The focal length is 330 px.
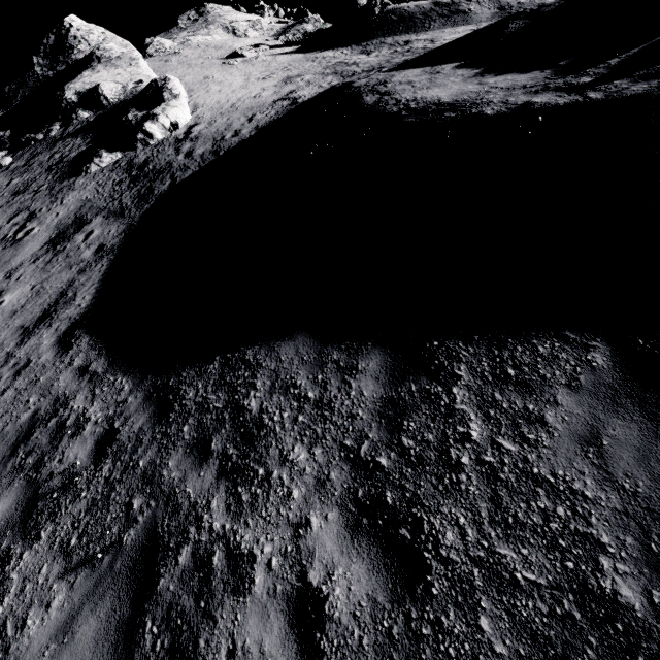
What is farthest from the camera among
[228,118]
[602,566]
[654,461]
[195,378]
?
[228,118]

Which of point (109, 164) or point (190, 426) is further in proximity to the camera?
point (109, 164)

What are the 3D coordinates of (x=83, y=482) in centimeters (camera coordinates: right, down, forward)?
(-360, 222, 481)

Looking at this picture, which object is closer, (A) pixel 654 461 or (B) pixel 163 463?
(A) pixel 654 461

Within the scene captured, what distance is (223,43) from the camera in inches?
1625

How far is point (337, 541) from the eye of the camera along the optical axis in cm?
335

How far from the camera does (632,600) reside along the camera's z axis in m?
2.52

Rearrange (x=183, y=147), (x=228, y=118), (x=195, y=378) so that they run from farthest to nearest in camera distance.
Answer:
(x=228, y=118) > (x=183, y=147) > (x=195, y=378)

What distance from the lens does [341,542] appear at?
3.34 meters

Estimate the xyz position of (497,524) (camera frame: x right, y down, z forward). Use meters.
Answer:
(1.55, 1.80, 3.06)

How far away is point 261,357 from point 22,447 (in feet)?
14.7

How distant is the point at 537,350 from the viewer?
3.99 m

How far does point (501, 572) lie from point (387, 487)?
3.88 ft

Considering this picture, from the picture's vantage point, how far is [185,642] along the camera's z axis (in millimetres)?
3158

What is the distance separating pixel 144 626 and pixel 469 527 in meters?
3.39

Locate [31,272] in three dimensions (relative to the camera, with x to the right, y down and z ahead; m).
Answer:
(-10.48, -2.01, 11.59)

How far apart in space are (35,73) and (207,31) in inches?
835

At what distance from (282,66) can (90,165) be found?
20.7 m

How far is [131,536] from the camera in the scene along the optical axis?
13.1 feet

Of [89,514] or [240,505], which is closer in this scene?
[240,505]

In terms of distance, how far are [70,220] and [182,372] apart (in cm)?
1364

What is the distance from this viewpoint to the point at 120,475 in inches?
185

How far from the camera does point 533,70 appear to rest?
26.3 ft
